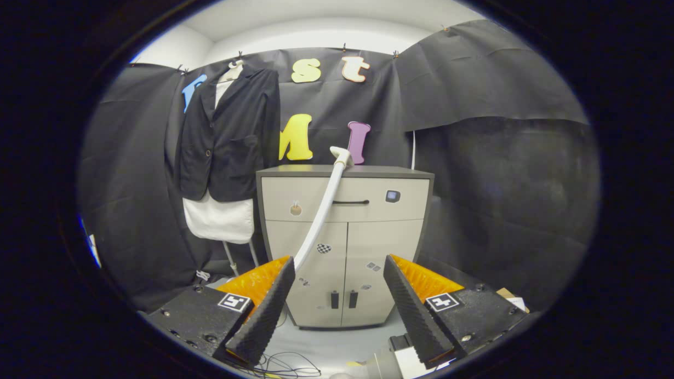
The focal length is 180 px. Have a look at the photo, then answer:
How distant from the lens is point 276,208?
0.494 m

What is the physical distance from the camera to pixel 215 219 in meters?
0.522

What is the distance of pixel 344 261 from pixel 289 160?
0.694 metres

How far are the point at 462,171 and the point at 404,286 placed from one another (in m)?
0.887

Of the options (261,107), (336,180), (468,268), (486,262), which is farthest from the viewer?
(468,268)

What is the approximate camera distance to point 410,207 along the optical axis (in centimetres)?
53.7

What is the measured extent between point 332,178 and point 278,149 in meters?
0.318

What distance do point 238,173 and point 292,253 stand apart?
1.129 ft

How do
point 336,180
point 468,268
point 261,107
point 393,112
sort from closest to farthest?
point 336,180 < point 261,107 < point 468,268 < point 393,112

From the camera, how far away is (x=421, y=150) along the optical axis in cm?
99.1

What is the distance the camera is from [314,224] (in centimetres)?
42.7

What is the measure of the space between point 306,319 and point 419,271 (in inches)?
36.33

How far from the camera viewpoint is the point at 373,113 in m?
1.039

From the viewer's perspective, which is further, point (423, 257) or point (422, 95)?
point (423, 257)

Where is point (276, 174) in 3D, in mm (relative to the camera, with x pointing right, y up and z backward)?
(-165, 46, -475)

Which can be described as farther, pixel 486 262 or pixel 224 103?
pixel 486 262

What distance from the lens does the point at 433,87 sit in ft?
2.224

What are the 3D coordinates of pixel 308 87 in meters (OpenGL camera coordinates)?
(-0.178, 0.721, -0.935)

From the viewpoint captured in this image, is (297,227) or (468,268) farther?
(468,268)

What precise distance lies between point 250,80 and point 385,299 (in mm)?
1200

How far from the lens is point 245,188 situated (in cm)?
54.0

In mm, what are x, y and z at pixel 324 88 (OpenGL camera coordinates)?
(-81, 716, -951)

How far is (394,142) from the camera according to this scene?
1053mm
